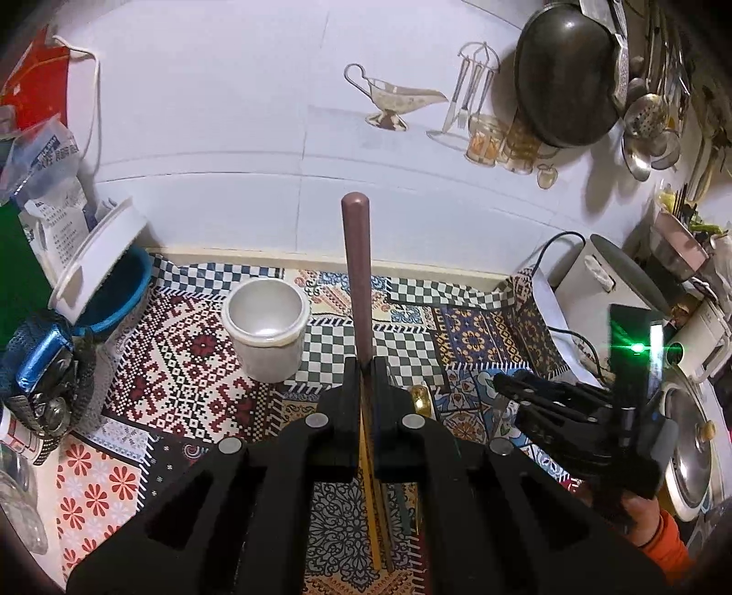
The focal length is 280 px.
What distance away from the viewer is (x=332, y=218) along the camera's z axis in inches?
15.53

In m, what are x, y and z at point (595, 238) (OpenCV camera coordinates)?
(0.463, -0.115, 0.419)

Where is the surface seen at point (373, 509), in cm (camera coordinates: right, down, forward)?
(0.6, 21.3, 22.1)

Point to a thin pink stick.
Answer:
(357, 275)

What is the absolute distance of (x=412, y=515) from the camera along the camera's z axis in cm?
22.1

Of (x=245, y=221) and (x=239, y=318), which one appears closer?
(x=239, y=318)

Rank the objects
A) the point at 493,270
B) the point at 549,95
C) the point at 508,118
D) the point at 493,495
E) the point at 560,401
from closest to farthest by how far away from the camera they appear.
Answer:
the point at 493,495 → the point at 560,401 → the point at 549,95 → the point at 508,118 → the point at 493,270

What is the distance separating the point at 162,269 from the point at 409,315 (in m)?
0.407

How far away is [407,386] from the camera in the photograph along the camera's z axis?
342 mm

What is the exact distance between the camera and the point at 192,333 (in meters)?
0.327

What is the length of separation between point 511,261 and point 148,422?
62.8 cm

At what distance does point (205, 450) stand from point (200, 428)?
0.084 ft

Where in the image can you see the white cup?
(266, 334)

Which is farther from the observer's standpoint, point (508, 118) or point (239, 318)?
point (508, 118)

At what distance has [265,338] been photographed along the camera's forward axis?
0.802ft

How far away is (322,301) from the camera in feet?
1.378

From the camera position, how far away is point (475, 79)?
0.866 ft

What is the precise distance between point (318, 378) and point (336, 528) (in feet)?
0.586

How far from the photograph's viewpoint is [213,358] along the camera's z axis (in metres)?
0.309
